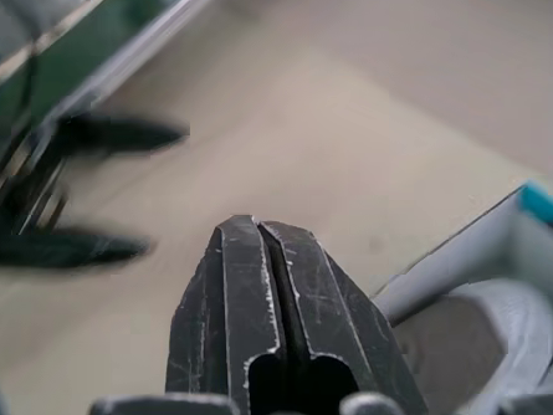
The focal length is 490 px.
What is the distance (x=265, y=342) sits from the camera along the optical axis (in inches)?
2.43

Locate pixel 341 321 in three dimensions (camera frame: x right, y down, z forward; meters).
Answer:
(0.009, 0.015, 0.068)

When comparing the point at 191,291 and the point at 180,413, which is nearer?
the point at 180,413

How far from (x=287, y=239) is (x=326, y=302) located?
1.5cm

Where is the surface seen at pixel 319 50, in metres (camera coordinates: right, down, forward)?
(0.040, -0.146, 0.465)

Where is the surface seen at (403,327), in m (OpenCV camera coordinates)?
(0.062, 0.059, 0.248)

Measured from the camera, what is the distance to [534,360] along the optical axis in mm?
226

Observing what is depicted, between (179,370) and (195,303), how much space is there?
0.034 feet

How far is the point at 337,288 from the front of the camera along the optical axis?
74 mm

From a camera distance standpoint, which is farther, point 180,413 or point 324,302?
point 324,302

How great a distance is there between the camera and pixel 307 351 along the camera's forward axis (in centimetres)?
6.3

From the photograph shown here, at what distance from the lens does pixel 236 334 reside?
0.06 meters

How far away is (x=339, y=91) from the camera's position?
432 millimetres

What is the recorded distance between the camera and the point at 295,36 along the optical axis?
48.3 centimetres

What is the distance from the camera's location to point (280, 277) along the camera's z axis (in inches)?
2.91

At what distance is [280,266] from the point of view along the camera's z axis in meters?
0.08

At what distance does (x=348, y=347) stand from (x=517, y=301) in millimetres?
206

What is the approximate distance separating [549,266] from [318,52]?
28.8cm

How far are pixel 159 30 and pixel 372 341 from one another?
1.334 ft

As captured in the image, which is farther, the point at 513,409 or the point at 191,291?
the point at 191,291

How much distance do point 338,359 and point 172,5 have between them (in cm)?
42.6
